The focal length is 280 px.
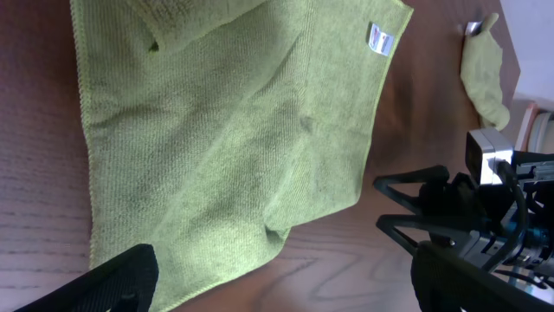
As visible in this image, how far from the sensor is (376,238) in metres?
0.43

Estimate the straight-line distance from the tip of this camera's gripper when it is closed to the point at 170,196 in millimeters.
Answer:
117

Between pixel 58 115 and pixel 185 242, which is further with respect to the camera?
pixel 185 242

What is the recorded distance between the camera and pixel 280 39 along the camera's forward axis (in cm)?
21.7

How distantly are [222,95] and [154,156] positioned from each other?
2.41 inches

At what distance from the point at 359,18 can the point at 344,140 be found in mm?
126

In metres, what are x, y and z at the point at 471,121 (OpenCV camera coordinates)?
(0.423, -0.077, 0.614)

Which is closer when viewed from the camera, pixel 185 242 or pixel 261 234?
pixel 185 242

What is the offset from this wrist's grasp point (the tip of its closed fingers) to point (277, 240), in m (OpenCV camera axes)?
(-0.001, 0.043, 0.163)

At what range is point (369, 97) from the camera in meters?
0.32

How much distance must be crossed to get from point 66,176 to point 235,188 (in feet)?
0.35

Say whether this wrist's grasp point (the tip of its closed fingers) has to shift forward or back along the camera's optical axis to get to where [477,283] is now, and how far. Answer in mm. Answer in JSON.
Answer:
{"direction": "back", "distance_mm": 28}

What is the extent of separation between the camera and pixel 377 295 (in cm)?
47.8

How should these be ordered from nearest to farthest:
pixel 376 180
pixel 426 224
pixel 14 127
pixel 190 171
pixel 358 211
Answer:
pixel 14 127, pixel 190 171, pixel 426 224, pixel 376 180, pixel 358 211

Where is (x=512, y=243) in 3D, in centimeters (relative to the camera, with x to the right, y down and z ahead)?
(19.5, 7.2, 23.3)

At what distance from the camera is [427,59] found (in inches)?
16.38

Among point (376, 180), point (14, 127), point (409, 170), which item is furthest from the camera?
point (409, 170)

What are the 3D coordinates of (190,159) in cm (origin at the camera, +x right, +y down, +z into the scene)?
(-6.0, 0.2, 19.1)

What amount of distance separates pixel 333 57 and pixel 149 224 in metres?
0.21

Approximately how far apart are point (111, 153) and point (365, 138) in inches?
10.22

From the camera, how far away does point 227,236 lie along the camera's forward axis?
8.48 inches

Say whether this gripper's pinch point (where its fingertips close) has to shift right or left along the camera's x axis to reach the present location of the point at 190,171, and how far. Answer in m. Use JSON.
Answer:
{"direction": "left", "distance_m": 0.060}

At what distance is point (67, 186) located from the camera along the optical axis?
0.16 meters

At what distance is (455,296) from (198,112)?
17.1 cm

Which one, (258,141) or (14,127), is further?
(258,141)

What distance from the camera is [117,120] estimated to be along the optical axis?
0.17 meters

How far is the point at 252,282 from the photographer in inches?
10.70
